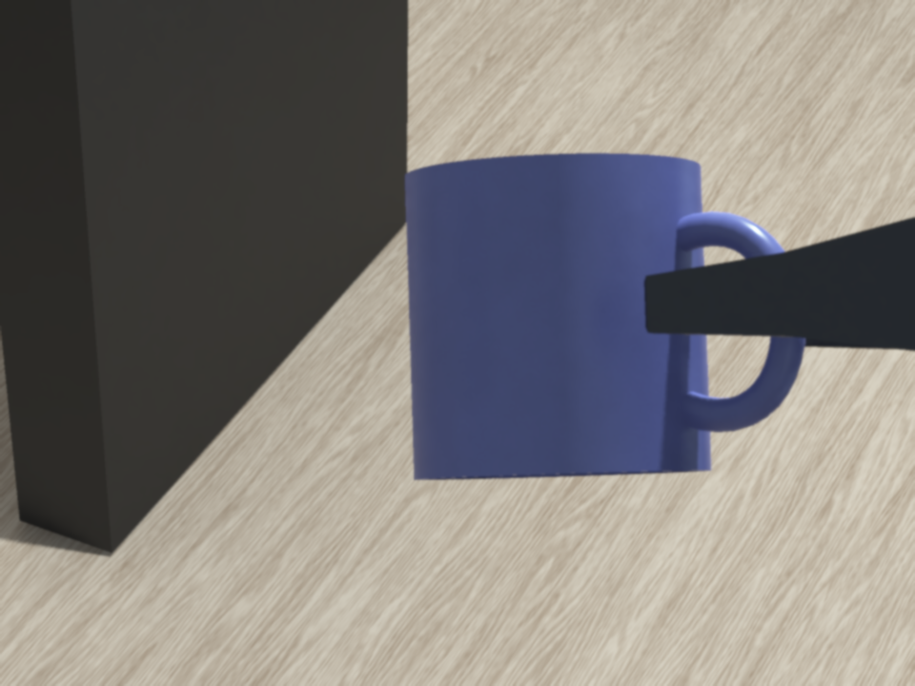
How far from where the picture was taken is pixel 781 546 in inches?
82.53

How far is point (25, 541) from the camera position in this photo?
2088 millimetres

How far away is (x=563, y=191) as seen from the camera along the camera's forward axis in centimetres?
82.1

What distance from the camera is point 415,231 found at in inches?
33.44

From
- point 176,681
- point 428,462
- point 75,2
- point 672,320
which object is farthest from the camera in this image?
point 176,681

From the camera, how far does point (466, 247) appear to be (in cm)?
82.9

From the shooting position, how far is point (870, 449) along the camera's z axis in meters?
2.187

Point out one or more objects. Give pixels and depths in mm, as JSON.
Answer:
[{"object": "mug", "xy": [566, 318], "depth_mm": 819}]

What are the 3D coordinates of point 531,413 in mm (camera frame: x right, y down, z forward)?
(21, 20, 819)

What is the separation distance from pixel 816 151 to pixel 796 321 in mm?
1762

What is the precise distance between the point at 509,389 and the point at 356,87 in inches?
56.55

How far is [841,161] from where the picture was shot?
249.9 cm

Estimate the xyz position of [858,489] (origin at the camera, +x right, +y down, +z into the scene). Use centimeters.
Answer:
(29.6, 10.8, 214.9)

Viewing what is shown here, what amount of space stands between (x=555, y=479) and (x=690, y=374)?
4.322 feet

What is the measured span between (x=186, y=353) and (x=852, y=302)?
1366 mm

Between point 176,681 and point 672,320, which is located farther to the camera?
point 176,681

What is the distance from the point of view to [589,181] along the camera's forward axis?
0.822 meters

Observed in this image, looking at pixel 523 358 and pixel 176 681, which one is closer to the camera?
pixel 523 358
